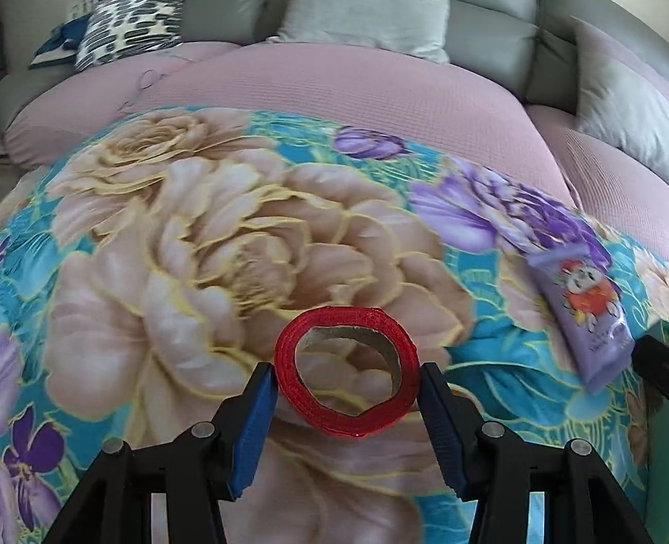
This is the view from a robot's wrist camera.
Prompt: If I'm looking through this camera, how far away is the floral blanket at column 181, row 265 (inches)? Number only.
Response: 6.8

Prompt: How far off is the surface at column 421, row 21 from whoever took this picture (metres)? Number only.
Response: 0.520

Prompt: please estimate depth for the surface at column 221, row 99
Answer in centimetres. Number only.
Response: 35.2

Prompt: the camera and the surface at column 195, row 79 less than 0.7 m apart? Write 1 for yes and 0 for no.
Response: 1

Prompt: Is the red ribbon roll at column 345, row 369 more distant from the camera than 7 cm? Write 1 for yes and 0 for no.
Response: 1

